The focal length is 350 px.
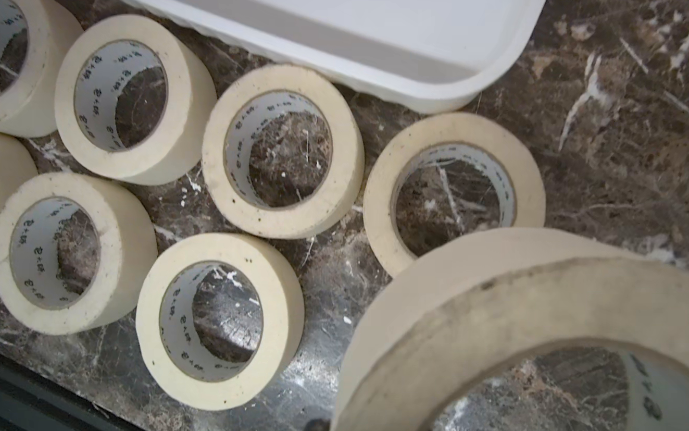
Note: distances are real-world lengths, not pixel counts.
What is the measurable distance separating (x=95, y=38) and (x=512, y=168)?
32.0cm

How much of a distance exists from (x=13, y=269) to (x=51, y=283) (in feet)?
0.087

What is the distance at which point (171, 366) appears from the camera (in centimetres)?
25.5

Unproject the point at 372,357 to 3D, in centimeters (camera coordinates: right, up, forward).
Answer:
(0.6, -2.8, 7.3)

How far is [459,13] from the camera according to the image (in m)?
0.269

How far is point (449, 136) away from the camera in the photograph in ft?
0.751

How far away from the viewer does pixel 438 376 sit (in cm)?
6.8

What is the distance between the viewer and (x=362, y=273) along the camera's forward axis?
0.885ft

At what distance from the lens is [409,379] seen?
0.068m

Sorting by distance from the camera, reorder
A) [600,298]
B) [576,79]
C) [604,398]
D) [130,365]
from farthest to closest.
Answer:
[130,365] → [576,79] → [604,398] → [600,298]

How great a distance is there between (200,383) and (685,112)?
38.6cm

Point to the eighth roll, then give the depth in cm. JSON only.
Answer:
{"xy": [572, 305], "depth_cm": 6.5}

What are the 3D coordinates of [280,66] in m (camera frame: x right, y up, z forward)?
(-0.043, 0.097, 0.256)

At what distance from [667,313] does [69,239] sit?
39.9 cm

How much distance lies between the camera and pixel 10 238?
0.290 m

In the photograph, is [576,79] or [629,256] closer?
[629,256]

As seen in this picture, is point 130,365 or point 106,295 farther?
point 130,365

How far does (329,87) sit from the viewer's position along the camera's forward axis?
24.8 cm
